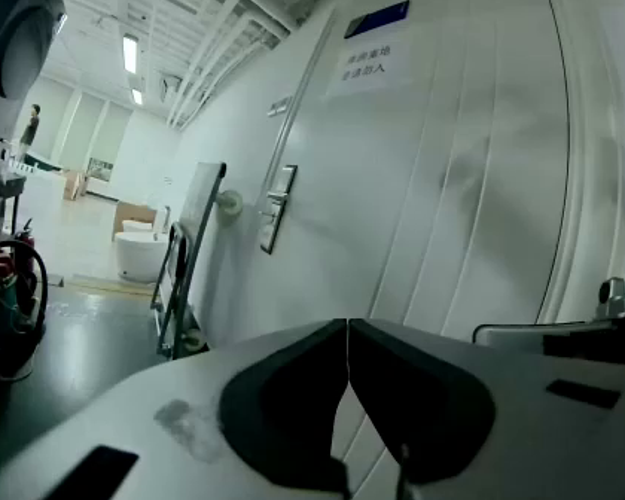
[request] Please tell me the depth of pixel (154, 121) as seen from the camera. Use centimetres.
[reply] 427.5 centimetres
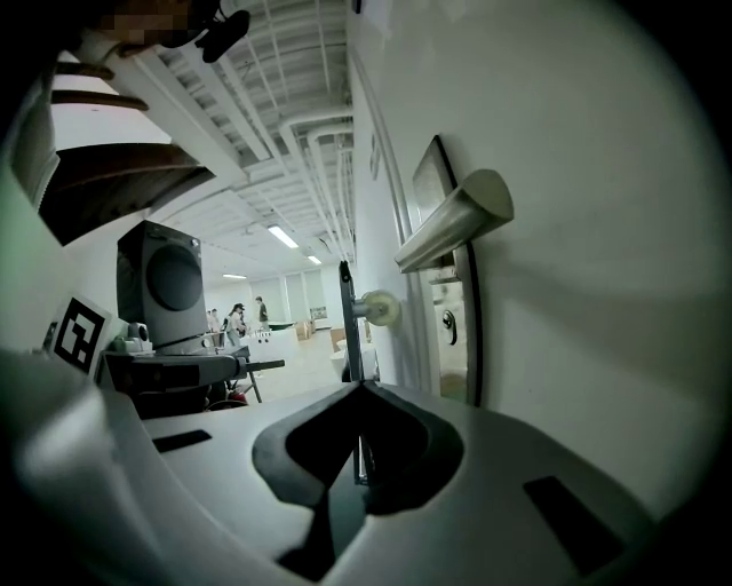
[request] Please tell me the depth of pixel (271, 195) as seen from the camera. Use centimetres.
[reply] 198.3 centimetres
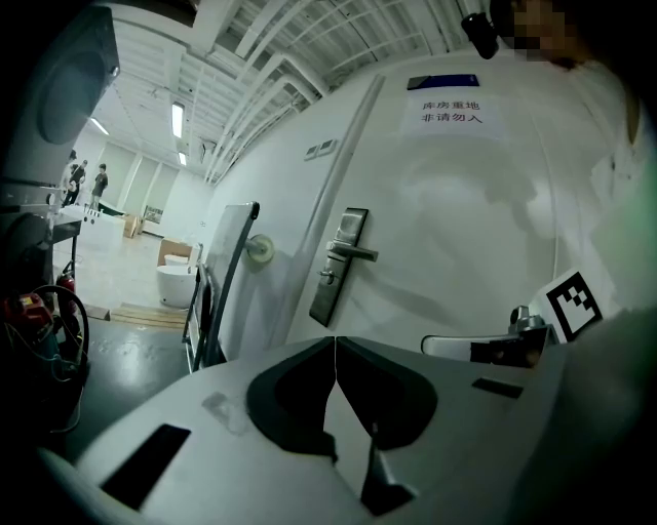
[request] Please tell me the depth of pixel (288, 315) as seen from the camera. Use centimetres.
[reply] 50.0 centimetres
